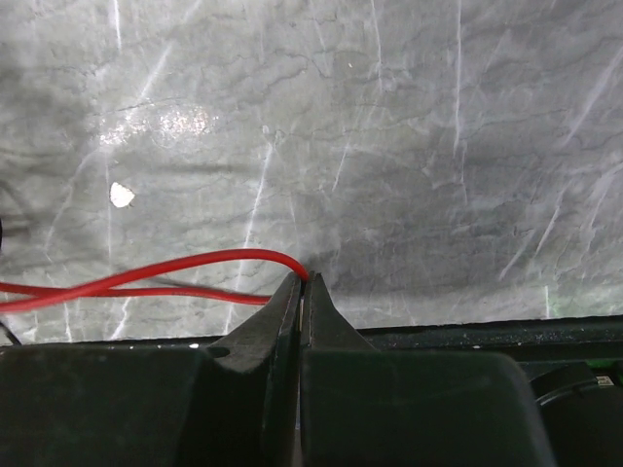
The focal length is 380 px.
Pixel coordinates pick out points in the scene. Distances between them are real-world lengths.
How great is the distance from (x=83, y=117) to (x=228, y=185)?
1.96 inches

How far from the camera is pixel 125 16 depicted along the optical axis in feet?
0.346

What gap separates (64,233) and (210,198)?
0.061m

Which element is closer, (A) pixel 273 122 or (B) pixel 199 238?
(A) pixel 273 122

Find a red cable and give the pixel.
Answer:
[196, 263]

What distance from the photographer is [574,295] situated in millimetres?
154

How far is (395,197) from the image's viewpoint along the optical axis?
0.435ft

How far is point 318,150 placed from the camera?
125 mm

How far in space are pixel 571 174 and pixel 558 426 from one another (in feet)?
0.332

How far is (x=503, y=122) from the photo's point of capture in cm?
11.8

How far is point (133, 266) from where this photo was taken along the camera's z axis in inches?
6.01

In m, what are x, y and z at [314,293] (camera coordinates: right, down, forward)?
(-0.001, 0.019, 0.116)

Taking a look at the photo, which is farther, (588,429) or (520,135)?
(588,429)

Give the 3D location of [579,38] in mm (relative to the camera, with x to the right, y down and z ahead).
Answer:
(72, -54, 105)

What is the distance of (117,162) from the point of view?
0.423ft

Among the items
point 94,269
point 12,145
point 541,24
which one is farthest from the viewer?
point 94,269

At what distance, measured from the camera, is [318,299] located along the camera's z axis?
0.362 feet

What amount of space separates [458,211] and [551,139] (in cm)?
3.6
